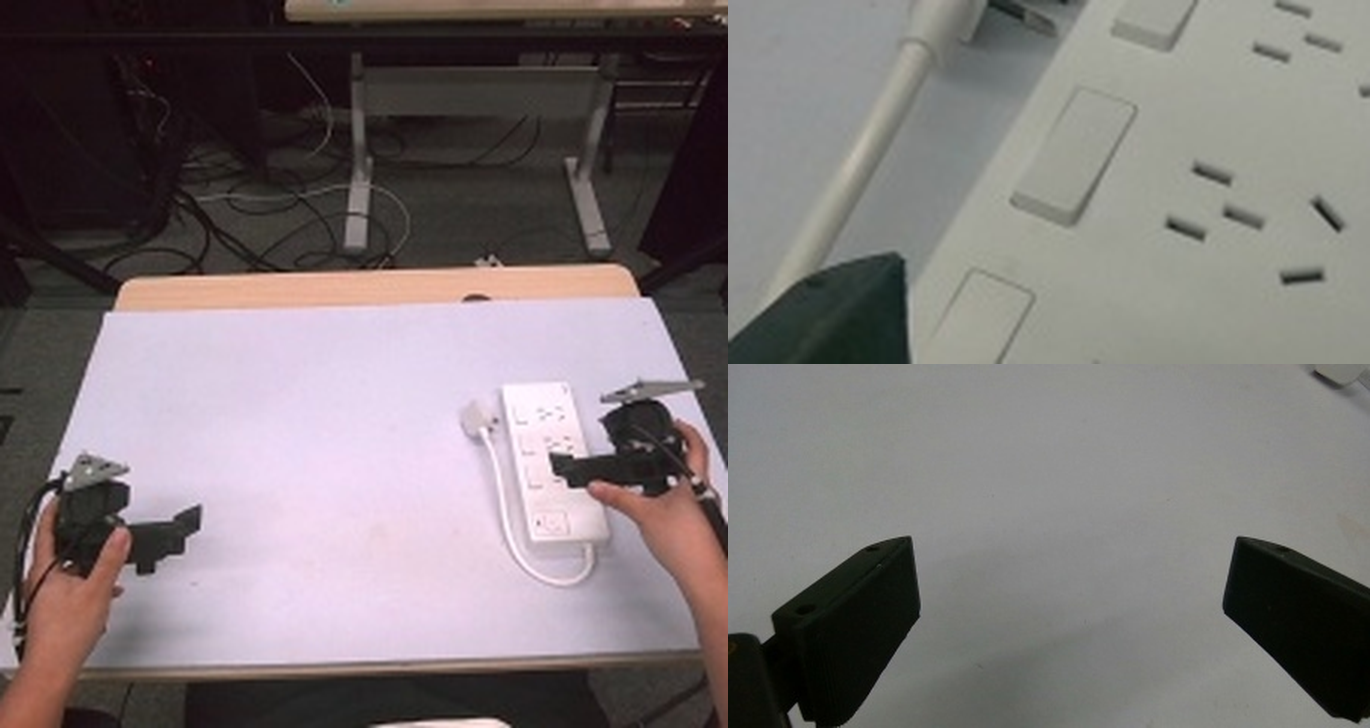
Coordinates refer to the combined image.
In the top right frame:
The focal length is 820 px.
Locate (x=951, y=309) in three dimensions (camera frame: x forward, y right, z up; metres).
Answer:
(0.150, -0.017, -0.023)

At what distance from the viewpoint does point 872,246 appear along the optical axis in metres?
0.189

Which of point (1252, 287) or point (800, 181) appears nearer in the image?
point (1252, 287)

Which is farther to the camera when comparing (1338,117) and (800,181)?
(800,181)

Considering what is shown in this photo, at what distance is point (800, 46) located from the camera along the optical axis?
0.729 feet

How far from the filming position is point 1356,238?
0.469 feet

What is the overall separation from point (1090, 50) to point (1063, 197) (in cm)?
3.5

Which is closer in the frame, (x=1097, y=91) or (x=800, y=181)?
(x=1097, y=91)

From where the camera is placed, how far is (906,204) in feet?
0.632

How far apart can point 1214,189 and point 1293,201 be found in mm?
15

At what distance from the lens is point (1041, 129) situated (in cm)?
16.6

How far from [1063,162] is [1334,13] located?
65 millimetres

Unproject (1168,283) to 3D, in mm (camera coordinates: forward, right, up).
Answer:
(145, 22, -18)

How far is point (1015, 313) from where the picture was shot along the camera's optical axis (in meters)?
0.148

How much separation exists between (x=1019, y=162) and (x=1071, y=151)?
0.42 inches

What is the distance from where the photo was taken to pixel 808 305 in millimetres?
84

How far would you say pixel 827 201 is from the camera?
0.167 meters
